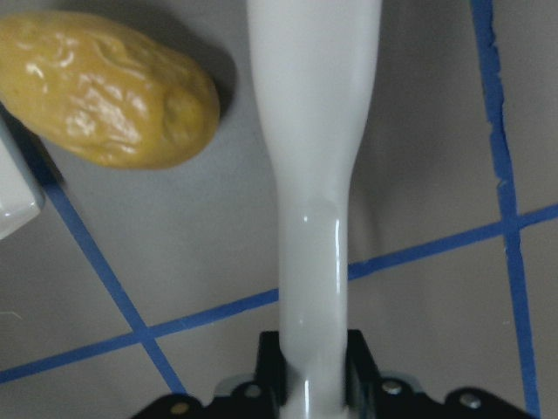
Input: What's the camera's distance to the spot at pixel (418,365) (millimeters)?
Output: 279 millimeters
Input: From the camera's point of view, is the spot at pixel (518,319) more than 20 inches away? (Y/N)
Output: N
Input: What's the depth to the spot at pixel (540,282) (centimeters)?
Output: 25.4 centimeters
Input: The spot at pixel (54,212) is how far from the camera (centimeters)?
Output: 22.6 centimeters
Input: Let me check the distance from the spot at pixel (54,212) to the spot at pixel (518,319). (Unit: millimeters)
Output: 295 millimeters
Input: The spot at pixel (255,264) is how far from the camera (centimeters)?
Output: 24.4 centimeters
